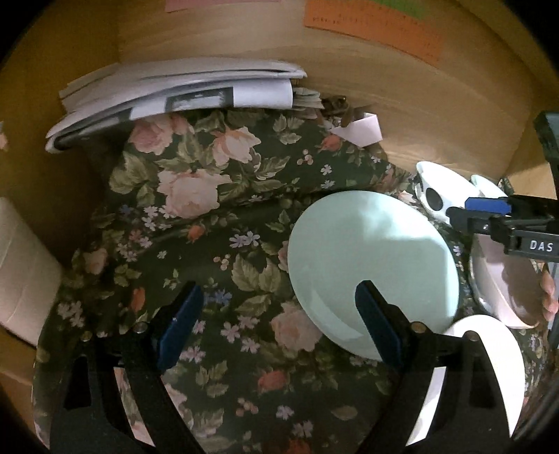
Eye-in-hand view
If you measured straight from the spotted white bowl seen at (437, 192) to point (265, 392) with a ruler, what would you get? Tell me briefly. roughly 28.5 centimeters
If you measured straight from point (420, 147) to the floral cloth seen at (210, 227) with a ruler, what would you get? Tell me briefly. roughly 34.5 centimeters
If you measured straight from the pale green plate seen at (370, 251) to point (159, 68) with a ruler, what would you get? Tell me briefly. roughly 28.8 centimeters
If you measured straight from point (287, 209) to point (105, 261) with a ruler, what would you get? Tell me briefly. roughly 19.6 centimeters
